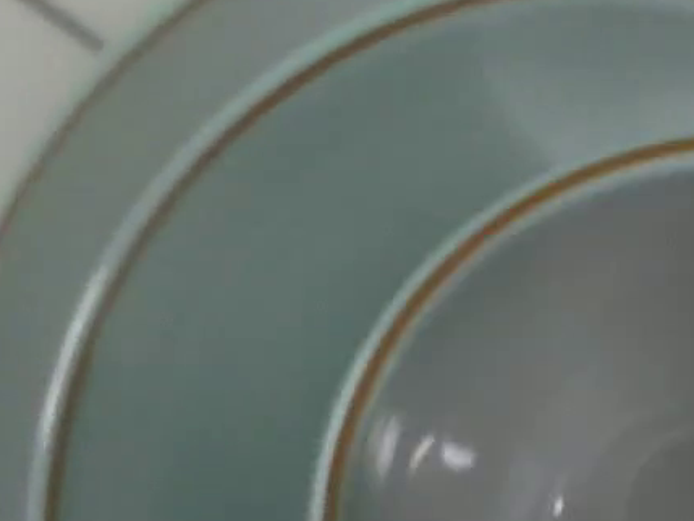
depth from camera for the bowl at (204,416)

7.9 inches

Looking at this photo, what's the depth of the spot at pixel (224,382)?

7.9 inches

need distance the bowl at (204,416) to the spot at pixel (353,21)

2.2 inches

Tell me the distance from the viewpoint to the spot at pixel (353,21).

7.7 inches

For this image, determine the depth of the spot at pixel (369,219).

7.9 inches

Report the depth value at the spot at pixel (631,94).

7.6 inches

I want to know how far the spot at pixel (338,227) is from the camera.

7.9 inches

